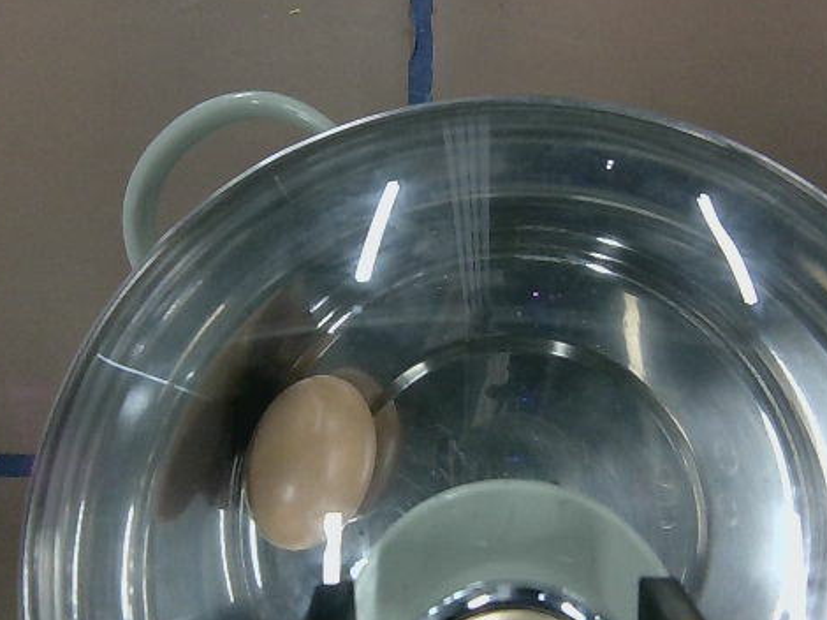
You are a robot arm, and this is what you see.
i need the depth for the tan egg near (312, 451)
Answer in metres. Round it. 0.26 m.
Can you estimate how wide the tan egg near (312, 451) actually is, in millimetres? 41 mm.
